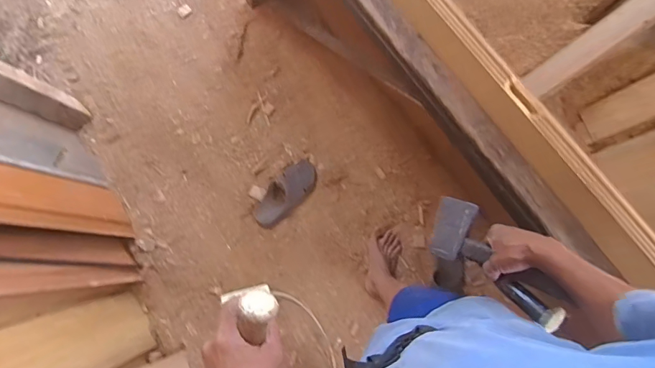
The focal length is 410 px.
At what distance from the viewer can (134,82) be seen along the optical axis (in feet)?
5.296

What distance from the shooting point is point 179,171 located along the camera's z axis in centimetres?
149.2

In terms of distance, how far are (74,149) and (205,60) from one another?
22.68 inches

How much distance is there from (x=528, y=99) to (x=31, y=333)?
1.261 meters

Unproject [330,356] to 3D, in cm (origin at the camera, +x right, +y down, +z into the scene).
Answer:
(1.0, 54.3, 129.2)

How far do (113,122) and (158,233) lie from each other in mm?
484

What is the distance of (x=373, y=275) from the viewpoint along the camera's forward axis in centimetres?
132.1

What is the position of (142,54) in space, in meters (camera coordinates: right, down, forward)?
(-0.742, -0.517, 1.649)

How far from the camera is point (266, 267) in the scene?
138.2 centimetres

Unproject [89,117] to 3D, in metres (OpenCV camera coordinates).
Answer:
(-0.899, -0.251, 1.552)

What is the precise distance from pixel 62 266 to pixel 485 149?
45.54 inches

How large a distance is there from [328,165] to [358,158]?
0.113 m

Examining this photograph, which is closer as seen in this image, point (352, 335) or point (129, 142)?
point (352, 335)

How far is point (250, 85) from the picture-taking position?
5.178ft

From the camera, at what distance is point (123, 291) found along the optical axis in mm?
1329

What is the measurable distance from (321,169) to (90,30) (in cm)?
112.4

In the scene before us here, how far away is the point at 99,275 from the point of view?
4.111 feet

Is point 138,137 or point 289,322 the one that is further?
point 138,137

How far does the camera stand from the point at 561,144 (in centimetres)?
73.3

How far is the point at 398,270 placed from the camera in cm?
137.8
